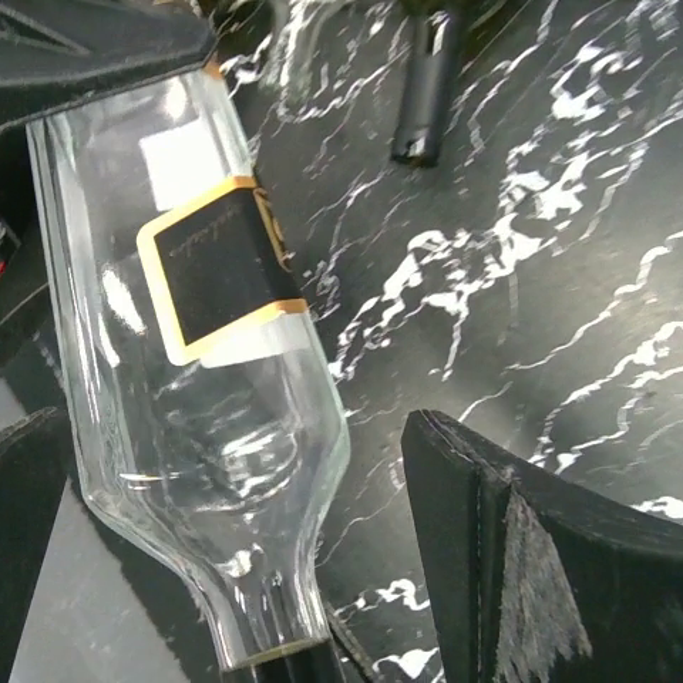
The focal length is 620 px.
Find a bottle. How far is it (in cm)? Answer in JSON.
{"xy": [209, 420], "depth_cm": 14.7}
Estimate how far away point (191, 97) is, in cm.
17.7
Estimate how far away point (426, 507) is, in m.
0.130
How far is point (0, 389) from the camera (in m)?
0.554
